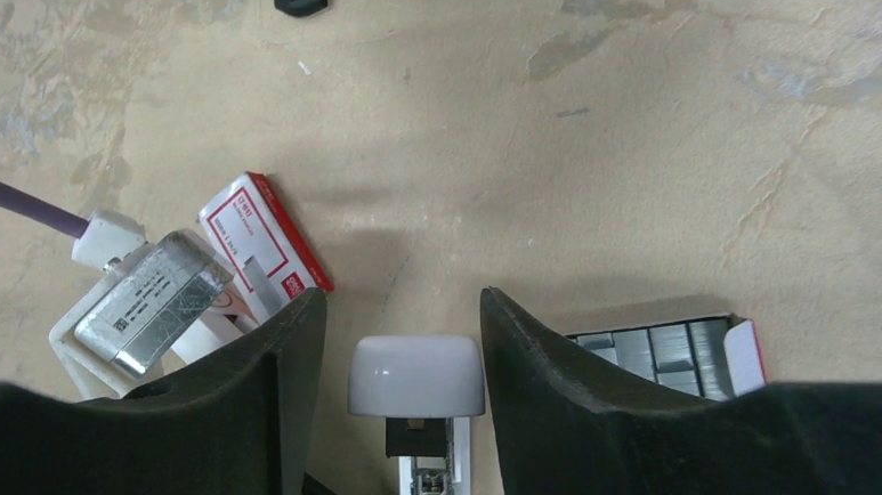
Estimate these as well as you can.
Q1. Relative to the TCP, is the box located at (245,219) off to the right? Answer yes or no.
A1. no

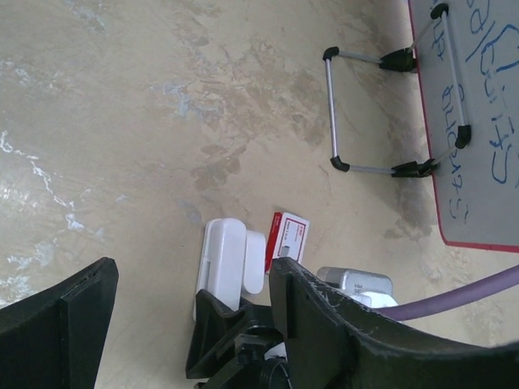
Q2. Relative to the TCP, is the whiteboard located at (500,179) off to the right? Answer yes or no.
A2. yes

